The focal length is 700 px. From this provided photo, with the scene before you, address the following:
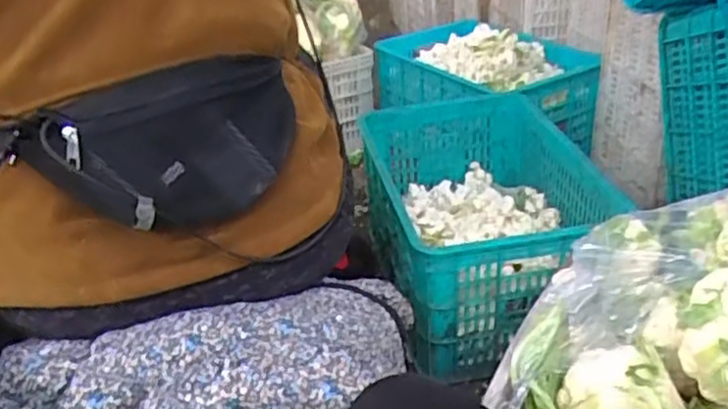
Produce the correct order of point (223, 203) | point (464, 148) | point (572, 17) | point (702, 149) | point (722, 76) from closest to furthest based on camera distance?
point (223, 203) → point (722, 76) → point (702, 149) → point (464, 148) → point (572, 17)

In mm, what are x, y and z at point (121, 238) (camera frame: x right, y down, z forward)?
(-229, 32, 658)

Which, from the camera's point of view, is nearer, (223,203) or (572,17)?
(223,203)

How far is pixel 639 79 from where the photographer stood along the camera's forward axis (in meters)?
1.464

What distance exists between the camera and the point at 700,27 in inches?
43.87

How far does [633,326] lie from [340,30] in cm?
140.7

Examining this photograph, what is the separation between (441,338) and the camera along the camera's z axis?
109.9 cm

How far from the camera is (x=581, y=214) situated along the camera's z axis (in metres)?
1.198

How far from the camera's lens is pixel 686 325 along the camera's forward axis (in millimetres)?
753

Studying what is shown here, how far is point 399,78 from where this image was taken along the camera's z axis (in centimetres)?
194.8

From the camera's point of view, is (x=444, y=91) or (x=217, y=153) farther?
(x=444, y=91)

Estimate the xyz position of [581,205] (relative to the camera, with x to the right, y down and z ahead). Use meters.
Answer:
(0.372, 0.002, 1.200)

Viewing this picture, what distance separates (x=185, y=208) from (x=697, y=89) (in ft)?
2.947

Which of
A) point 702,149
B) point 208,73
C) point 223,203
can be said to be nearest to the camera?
point 208,73

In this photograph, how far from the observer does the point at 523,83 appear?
1.605 m

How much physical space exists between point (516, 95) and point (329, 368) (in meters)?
1.001

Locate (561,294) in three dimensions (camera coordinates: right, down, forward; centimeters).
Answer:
(22.6, 10.3, 80.1)

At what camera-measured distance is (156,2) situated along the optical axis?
68.4 centimetres

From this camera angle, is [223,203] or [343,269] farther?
[343,269]

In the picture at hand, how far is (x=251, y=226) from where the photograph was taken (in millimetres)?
704

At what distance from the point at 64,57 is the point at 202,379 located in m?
0.335

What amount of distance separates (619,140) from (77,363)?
4.247 ft

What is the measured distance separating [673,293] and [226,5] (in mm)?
607
